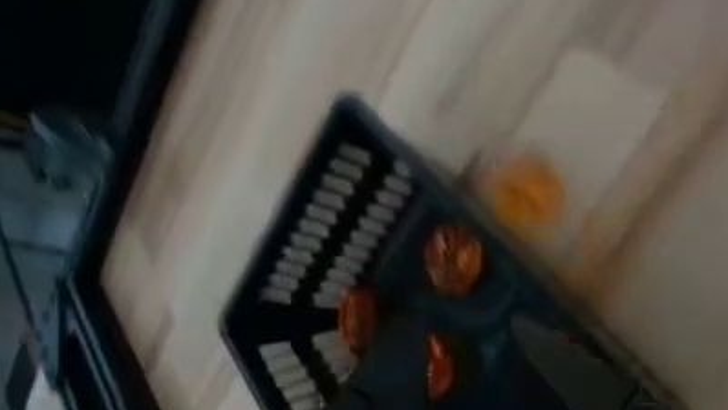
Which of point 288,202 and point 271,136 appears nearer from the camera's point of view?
point 288,202

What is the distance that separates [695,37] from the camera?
0.568 feet

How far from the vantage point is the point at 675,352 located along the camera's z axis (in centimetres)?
16.6

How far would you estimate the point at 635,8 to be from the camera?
18.9 centimetres

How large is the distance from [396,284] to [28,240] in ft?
10.860

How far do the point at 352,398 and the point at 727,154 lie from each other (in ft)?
0.478

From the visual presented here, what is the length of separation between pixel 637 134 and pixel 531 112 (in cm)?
4.2

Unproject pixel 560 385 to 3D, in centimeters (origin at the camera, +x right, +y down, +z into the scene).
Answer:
(2.6, 2.3, 7.3)

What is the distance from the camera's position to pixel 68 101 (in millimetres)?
2117

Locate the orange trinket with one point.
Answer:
(438, 365)

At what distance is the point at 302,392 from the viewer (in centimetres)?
23.1

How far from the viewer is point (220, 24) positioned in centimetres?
38.0

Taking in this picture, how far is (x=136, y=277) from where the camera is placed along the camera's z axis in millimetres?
429

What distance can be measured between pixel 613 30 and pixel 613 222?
65mm

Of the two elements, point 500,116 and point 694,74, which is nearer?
point 694,74

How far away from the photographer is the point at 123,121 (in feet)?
1.402

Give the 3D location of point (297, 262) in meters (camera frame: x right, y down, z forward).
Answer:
(-0.025, 0.023, 0.238)

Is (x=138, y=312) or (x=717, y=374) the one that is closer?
(x=717, y=374)
